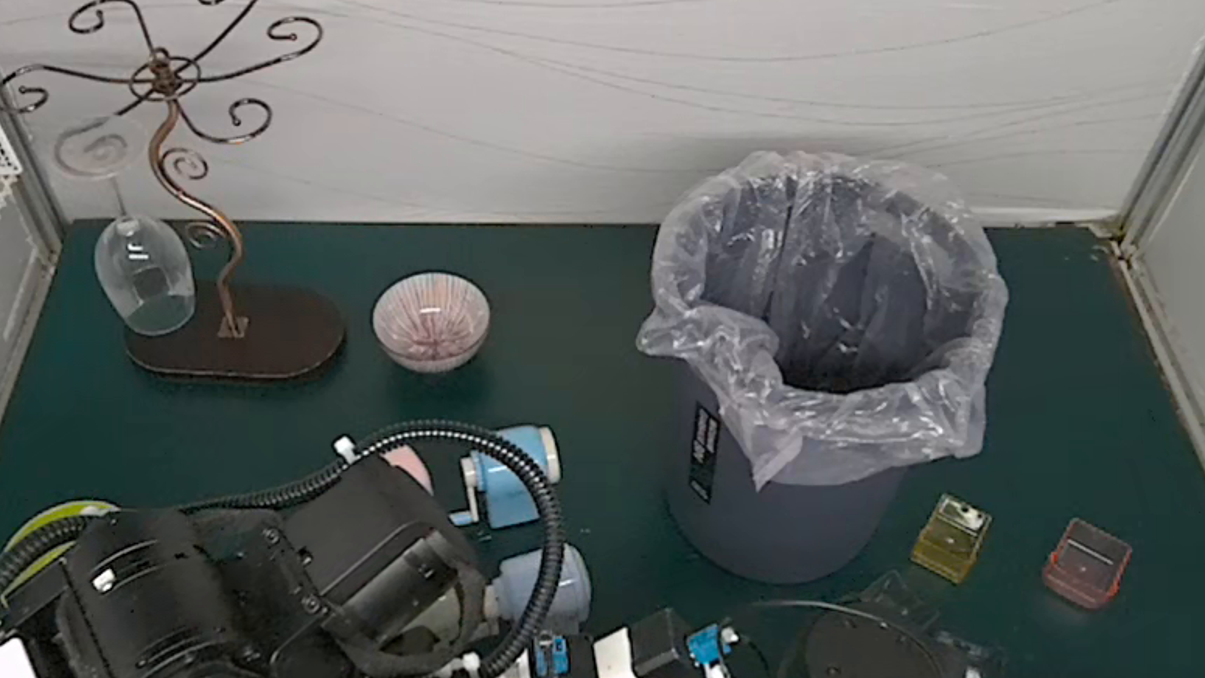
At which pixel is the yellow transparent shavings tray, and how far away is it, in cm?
(952, 537), 99.5 cm
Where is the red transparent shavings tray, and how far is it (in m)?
(1087, 566), 0.975 m
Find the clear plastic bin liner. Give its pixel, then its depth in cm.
(831, 310), 97.3 cm
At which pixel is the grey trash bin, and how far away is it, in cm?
(792, 531), 98.0 cm
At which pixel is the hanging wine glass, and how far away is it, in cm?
(143, 272), 91.4 cm
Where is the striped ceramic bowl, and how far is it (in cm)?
(429, 321), 113.5 cm
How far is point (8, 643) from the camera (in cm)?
41.0
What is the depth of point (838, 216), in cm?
89.2
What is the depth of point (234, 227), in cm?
102.5
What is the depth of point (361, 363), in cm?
113.4
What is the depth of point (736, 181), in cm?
87.4
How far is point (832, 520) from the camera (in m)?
0.98
